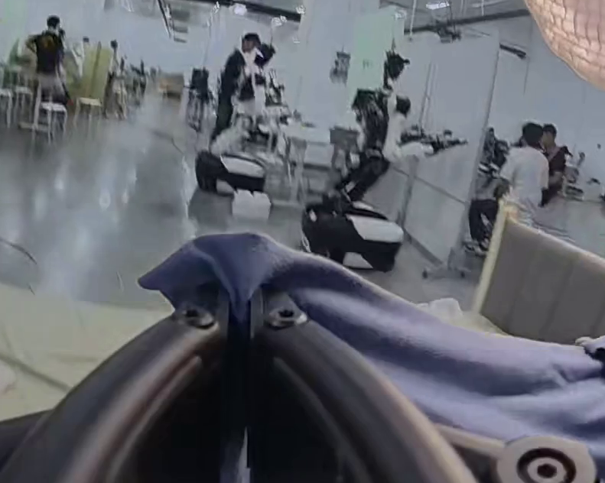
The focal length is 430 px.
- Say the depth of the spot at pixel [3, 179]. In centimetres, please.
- It's about 305.3 cm away.
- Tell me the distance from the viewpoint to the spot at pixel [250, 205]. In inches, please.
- Its depth is about 148.4 in.
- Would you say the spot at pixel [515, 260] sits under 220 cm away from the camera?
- yes
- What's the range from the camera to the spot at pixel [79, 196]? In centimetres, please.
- That's 322.6 cm.
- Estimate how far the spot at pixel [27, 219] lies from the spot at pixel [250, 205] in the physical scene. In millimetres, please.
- They're about 1861 mm apart.
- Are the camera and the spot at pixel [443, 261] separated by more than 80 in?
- yes
